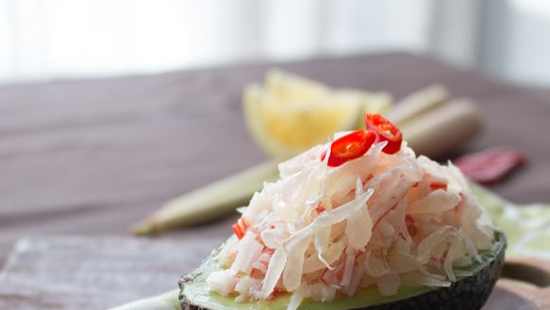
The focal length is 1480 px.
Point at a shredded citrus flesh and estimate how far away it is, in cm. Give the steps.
Pixel: (354, 230)
Edge pixels: (218, 255), (481, 207)
Apparent span = √((481 - 218)² + (255 - 207)²) = 267 px
Real span ≈ 8.5 cm
Depth = focal length × real span / apparent span = 1480 × 8.5 / 267 = 47.1 cm
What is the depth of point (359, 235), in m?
0.46
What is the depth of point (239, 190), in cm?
71.0
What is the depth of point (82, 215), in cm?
70.4
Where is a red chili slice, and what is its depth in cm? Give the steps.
Pixel: (350, 146)
Edge pixels: (326, 161), (375, 132)
Apparent span = √((375 - 326)² + (161 - 132)²) = 57 px
Real span ≈ 1.8 cm
Depth = focal length × real span / apparent span = 1480 × 1.8 / 57 = 46.7 cm
